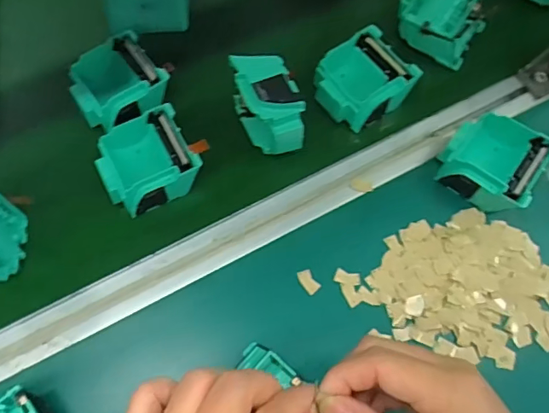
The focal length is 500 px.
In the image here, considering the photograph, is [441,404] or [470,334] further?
[470,334]

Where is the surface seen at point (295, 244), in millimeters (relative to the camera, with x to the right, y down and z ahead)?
(18, 32, 428)

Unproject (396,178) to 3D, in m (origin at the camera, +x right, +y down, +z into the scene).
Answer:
(0.111, -0.025, 0.456)

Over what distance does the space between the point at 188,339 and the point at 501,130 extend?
1.070ft

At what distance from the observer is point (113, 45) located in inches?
18.86

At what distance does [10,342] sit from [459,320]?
35.7 cm

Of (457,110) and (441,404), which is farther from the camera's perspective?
(457,110)

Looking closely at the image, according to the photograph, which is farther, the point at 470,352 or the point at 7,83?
the point at 7,83

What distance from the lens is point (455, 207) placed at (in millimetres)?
442

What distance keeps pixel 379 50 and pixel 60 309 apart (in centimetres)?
36.7

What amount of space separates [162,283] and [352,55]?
280mm

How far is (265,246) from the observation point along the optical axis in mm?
428

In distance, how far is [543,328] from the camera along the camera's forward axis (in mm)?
404

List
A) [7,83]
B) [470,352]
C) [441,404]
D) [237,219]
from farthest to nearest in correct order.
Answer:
1. [7,83]
2. [237,219]
3. [470,352]
4. [441,404]

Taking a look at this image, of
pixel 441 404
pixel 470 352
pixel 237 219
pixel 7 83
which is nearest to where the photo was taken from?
pixel 441 404

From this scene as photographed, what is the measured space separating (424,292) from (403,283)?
18 millimetres

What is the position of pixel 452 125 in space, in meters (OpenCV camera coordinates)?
(0.169, -0.077, 0.476)

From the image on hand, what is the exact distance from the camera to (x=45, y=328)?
0.40m

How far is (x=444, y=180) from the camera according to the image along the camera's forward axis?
1.464 ft

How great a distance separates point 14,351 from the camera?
396 mm

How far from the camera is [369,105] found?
452mm

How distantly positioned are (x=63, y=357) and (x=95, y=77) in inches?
10.17

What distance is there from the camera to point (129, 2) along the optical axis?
48.7cm
